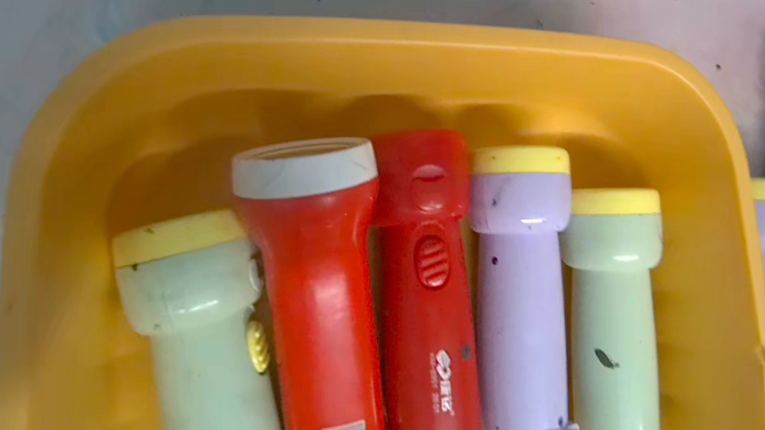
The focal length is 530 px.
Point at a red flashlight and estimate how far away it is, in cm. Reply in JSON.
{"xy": [421, 159], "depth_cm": 20.1}
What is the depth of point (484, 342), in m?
0.216
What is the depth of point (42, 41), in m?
0.205
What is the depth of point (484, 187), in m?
0.217
